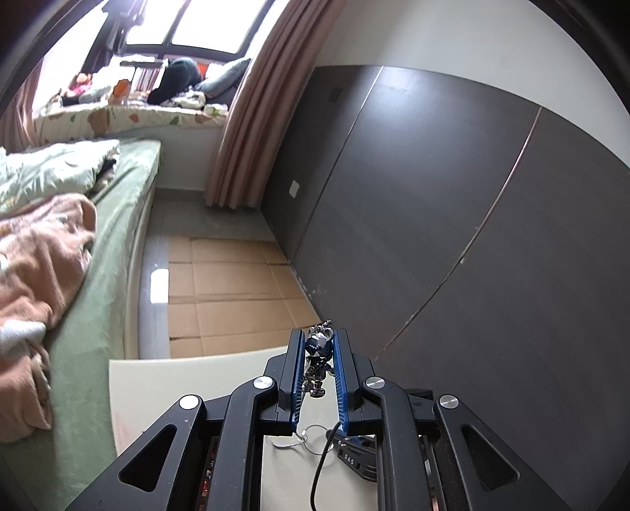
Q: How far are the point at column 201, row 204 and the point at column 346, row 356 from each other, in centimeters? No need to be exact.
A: Roughly 177 cm in a straight line.
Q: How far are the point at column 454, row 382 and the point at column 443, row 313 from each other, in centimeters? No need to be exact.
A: Roughly 22 cm in a straight line.
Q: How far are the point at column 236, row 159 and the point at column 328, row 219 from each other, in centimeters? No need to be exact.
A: Roughly 77 cm in a straight line.
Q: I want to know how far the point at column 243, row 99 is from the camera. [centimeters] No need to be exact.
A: Close to 110 cm.
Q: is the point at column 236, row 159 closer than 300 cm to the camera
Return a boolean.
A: True
